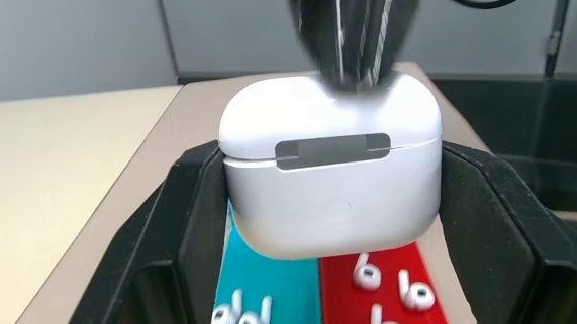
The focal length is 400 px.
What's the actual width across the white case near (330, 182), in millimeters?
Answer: roughly 48 millimeters
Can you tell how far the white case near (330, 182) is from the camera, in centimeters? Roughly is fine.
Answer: roughly 9 centimeters
